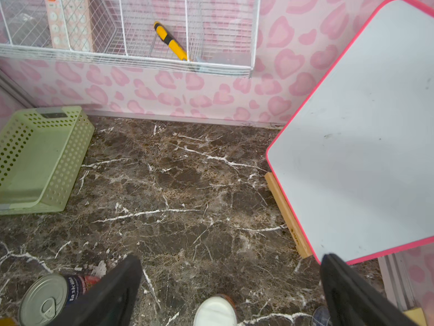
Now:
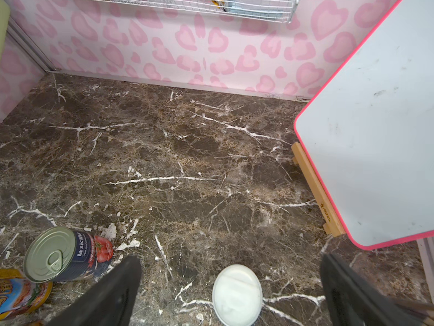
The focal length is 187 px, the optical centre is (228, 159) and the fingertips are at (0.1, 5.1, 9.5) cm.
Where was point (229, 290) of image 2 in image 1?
[207, 321]
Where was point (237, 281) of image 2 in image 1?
[214, 312]
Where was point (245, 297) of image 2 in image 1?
[223, 325]
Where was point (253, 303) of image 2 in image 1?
out of view
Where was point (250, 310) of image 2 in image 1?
out of view
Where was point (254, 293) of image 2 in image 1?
[229, 322]
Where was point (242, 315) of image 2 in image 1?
out of view
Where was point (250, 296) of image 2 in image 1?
[227, 324]
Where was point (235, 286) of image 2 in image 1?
[213, 317]
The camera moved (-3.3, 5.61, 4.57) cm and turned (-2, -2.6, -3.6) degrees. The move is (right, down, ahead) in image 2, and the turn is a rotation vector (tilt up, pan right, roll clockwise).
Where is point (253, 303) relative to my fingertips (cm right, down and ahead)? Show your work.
Match in image 1: out of view, so can't triangulate
Depth by eye ≈ 23.9 cm
Right of the camera ≈ 3.3 cm
Down from the camera ≈ 17.1 cm
Offset = (right, down, depth) − fingertips = (3.3, 17.1, 23.9) − (0.1, 5.1, 9.5) = (3.2, 12.0, 14.4) cm
Between the fingers? no
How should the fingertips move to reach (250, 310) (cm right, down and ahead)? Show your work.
Match in image 1: out of view, so can't triangulate
Depth by eye ≈ 23.6 cm
Right of the camera ≈ 2.9 cm
Down from the camera ≈ 17.7 cm
Offset = (right, down, depth) − fingertips = (2.9, 17.7, 23.6) − (0.1, 5.1, 9.5) = (2.8, 12.6, 14.1) cm
Between the fingers? no
